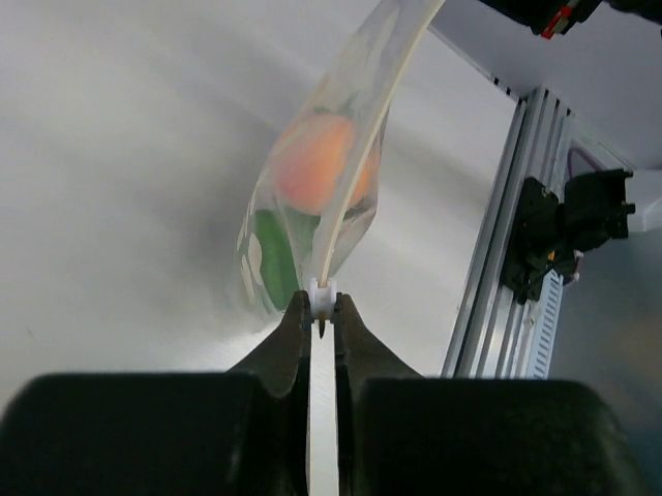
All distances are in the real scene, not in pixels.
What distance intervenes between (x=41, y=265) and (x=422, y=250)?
40.8 centimetres

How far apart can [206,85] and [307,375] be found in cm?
45.4

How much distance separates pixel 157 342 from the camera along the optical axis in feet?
1.209

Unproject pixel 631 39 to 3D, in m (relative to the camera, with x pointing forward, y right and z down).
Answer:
(0.614, 0.460, -0.326)

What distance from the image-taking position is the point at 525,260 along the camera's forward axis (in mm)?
582

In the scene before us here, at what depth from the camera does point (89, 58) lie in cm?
40.6

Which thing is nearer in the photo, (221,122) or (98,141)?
(98,141)

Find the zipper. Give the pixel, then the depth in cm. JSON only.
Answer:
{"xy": [321, 296], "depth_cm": 13.7}

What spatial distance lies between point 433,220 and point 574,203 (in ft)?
0.579

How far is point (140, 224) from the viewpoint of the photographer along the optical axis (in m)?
0.387

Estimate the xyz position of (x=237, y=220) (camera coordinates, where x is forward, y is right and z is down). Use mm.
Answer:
(429, -101, -33)

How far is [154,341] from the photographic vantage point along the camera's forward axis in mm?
367

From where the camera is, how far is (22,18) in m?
0.389

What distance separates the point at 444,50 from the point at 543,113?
0.731 ft

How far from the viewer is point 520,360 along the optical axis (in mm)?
545

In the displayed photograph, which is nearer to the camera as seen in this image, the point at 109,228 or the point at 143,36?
the point at 109,228

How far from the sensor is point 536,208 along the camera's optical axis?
0.620 meters

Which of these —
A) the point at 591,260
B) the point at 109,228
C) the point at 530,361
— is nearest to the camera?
the point at 109,228
